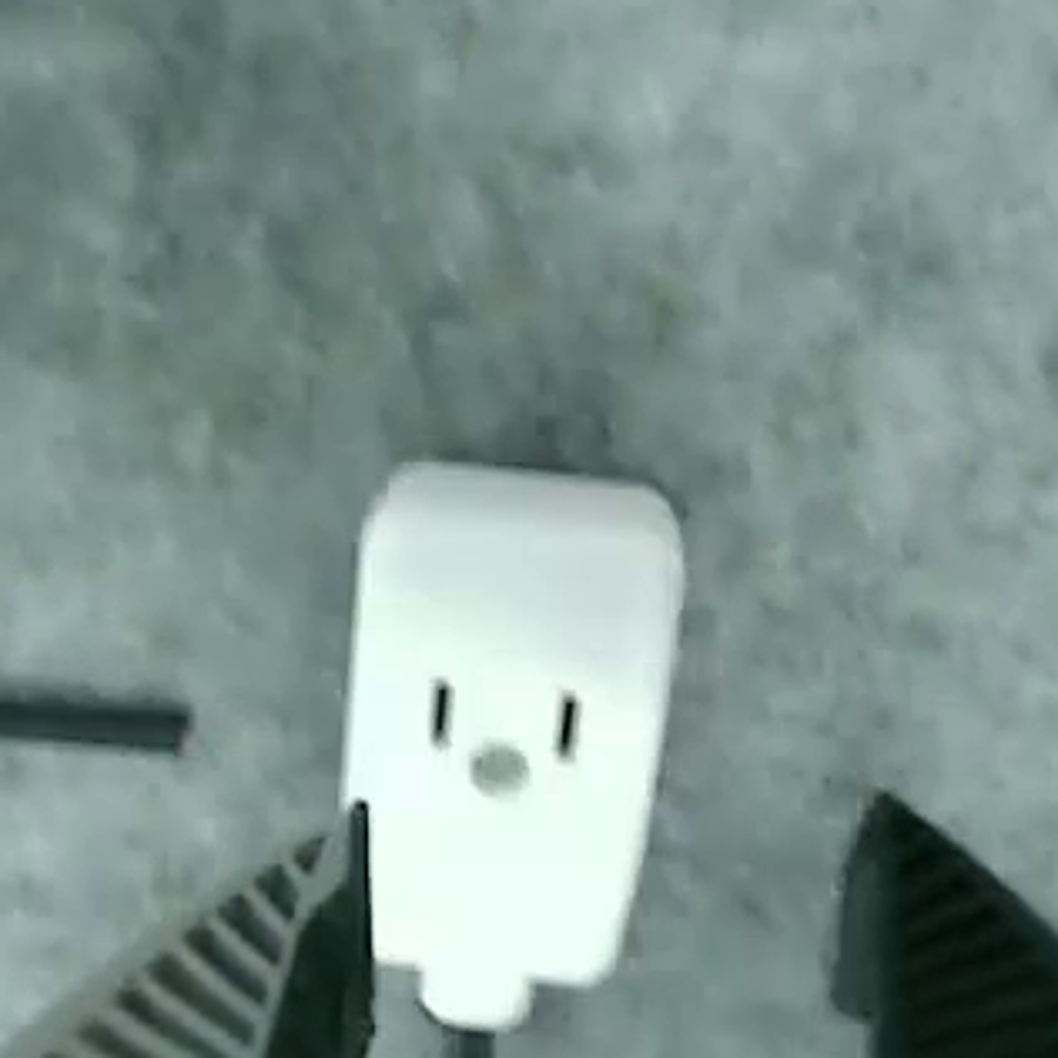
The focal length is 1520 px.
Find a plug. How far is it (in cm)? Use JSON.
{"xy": [517, 594], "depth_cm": 12.6}
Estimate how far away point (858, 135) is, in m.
0.13
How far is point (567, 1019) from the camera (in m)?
0.17
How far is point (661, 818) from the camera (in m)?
0.16
